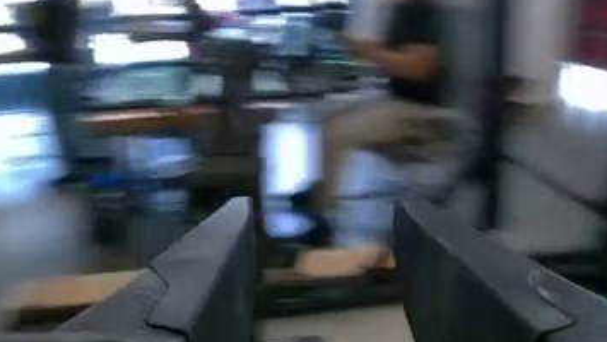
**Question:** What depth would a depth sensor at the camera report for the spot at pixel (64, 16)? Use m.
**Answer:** The photo places the spot at pixel (64, 16) at a depth of 3.53 m.

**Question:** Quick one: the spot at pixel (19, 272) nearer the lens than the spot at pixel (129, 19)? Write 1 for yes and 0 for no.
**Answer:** 1

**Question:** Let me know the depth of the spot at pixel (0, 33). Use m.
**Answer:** The distance between the lens and the spot at pixel (0, 33) is 3.78 m.

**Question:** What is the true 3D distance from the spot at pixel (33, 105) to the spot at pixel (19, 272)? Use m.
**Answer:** The Euclidean distance from the spot at pixel (33, 105) to the spot at pixel (19, 272) measures 1.62 m.

